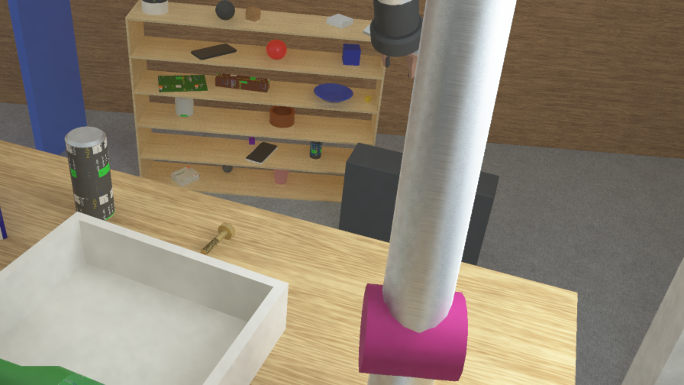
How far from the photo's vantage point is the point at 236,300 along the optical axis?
825 mm

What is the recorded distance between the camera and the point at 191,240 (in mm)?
961

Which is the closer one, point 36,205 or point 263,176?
point 36,205

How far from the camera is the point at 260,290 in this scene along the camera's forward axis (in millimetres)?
800

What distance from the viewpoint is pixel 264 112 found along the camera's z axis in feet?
8.74

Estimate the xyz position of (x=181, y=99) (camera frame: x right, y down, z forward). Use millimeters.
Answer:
(-601, -347, 2526)

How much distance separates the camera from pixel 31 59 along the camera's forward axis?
2.49 m

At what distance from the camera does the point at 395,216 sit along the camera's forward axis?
1.821ft

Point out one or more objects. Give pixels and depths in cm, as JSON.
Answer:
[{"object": "bolt", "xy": [224, 233], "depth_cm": 95.6}, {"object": "can", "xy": [90, 172], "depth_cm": 92.0}]

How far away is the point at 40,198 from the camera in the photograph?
101.0 centimetres

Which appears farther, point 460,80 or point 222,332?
point 222,332

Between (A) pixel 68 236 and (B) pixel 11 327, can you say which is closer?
(B) pixel 11 327

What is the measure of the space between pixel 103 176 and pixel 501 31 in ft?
2.13

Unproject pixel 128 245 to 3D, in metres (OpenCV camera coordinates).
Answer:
(-0.268, 0.067, 0.847)

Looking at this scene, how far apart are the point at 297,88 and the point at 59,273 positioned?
70.53 inches

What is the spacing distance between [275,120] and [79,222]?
5.684 feet

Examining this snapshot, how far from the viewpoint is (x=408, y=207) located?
53.4 cm

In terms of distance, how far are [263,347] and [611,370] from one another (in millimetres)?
1644
